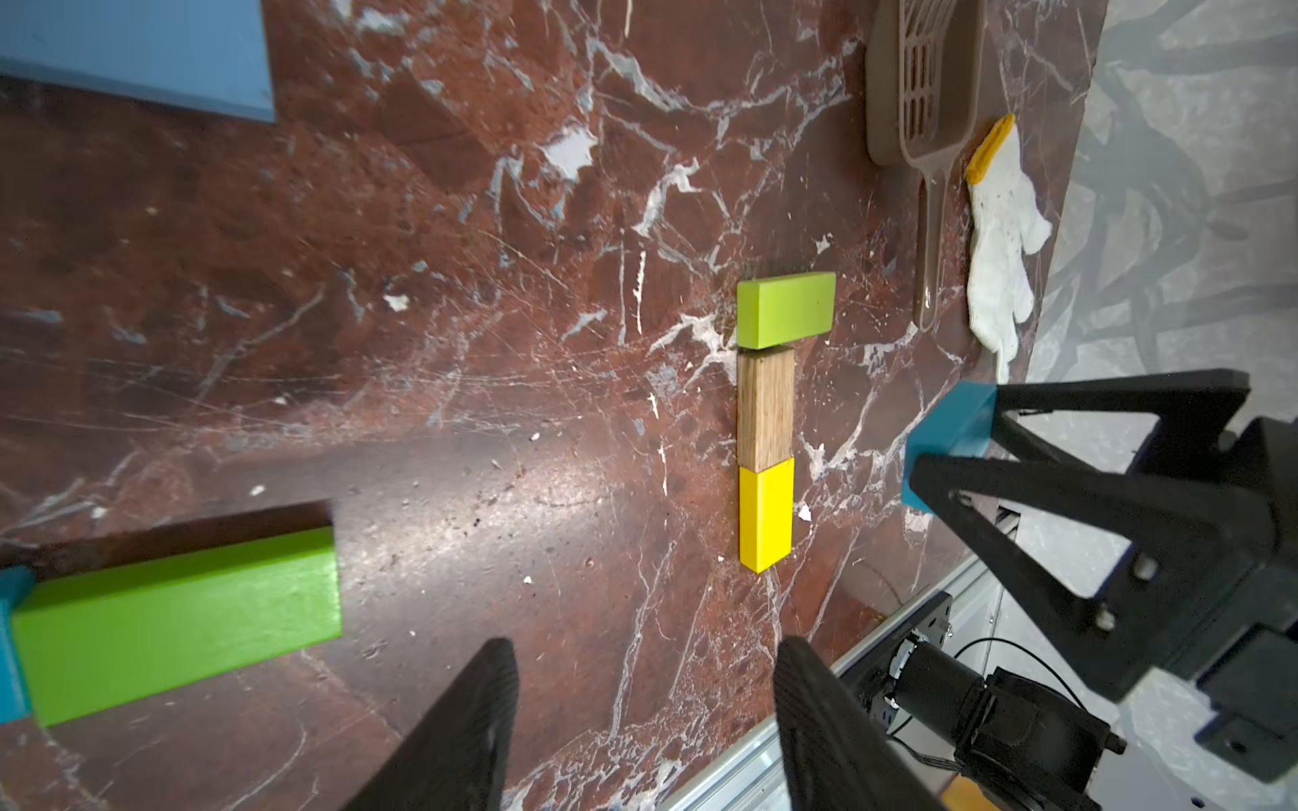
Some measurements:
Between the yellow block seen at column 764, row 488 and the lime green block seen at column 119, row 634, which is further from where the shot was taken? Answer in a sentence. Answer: It's the yellow block.
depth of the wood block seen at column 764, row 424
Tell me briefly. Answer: Looks like 23.7 cm.
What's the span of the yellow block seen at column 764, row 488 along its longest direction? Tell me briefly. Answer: 5.8 cm, roughly.
